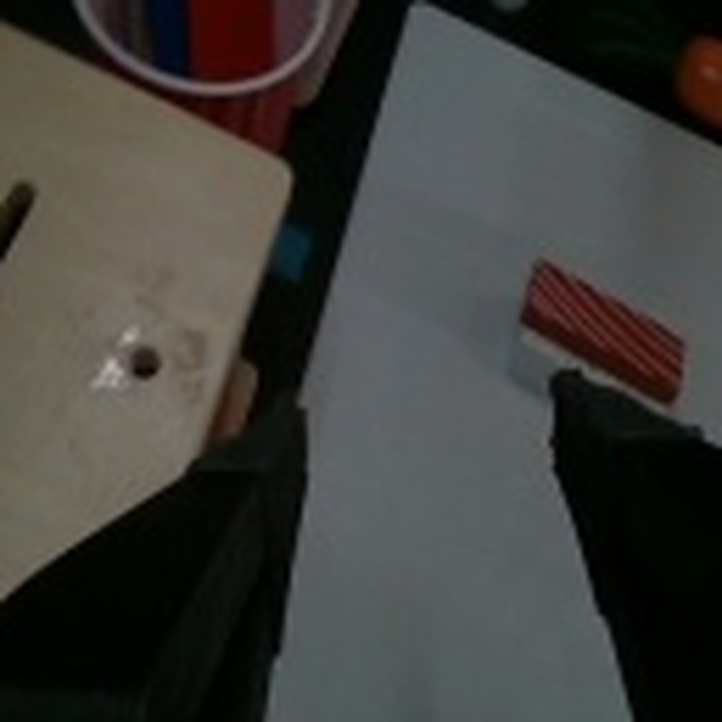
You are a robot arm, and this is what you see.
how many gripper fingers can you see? Two
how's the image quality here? It's dim and blurry, with little fine detail.
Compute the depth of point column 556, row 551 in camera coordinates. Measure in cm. 36.9cm
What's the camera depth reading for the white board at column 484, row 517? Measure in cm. 36.8cm
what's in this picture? Two dark gripper fingers over a pale grey-white board with a small red-striped and white block on it, beside a light wooden board with a hole, a white-rimmed container of colourful items and a partly visible orange object.
